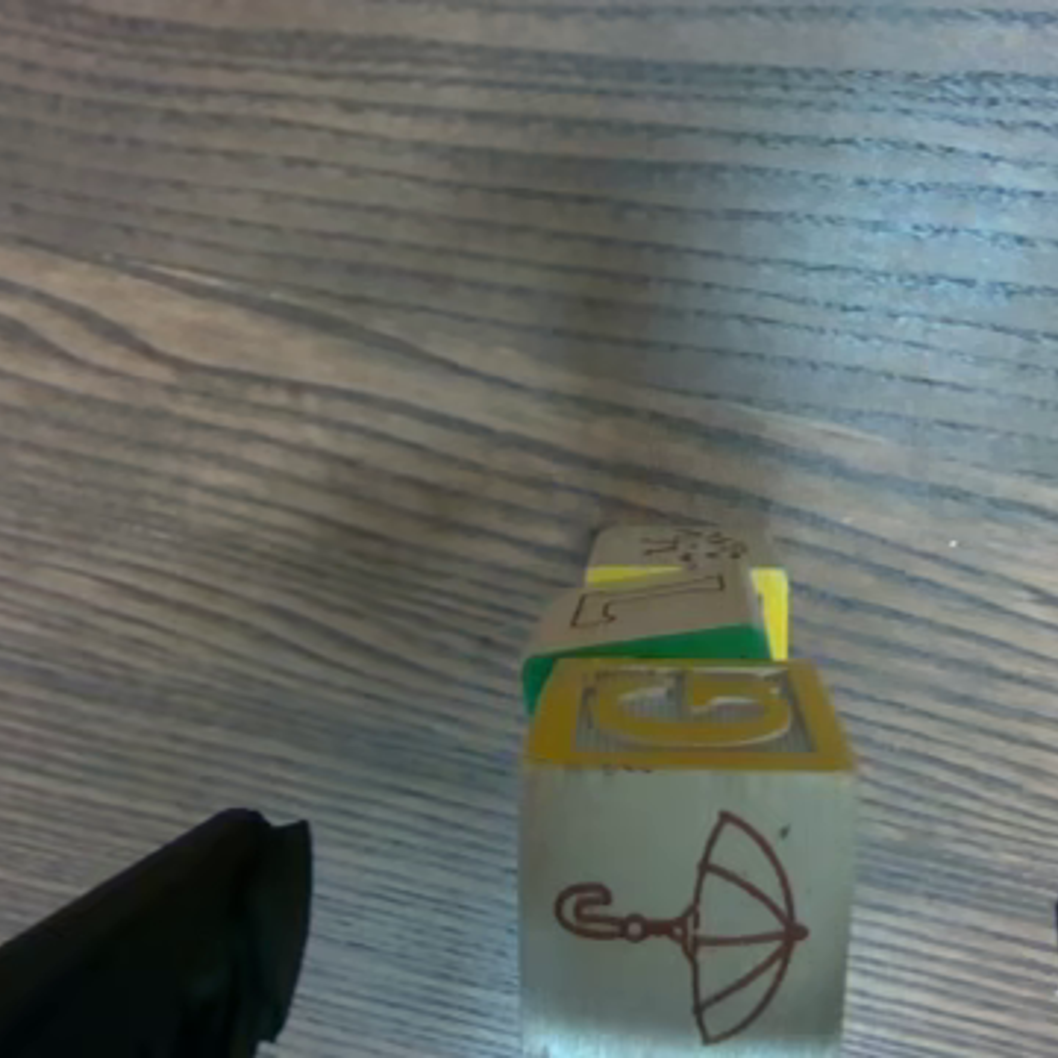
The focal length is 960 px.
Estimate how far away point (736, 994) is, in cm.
8.4
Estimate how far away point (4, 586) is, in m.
0.17
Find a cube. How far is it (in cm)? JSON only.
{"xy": [689, 762], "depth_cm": 8.4}
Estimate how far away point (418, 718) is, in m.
0.18
